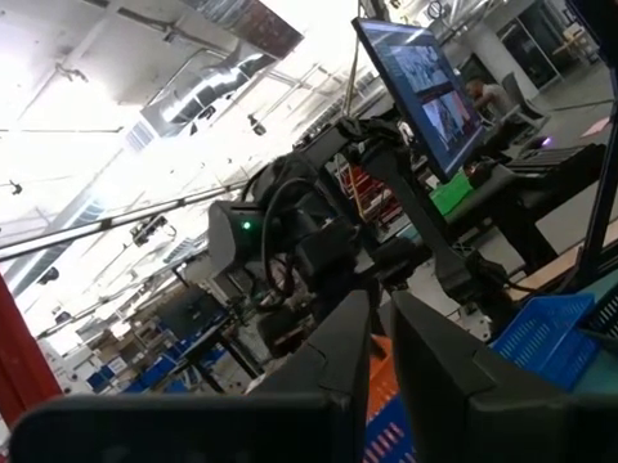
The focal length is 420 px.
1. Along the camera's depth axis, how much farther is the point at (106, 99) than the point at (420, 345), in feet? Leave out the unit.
11.9
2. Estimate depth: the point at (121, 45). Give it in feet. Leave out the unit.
10.9
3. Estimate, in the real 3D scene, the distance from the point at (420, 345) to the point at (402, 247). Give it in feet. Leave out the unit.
1.3
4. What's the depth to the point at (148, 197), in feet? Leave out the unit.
15.5
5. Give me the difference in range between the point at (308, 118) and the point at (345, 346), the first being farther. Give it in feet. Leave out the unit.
15.7
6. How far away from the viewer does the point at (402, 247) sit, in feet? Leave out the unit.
1.5
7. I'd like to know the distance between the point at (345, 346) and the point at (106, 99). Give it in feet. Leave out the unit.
13.7
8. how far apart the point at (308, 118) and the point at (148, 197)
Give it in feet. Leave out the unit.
6.5
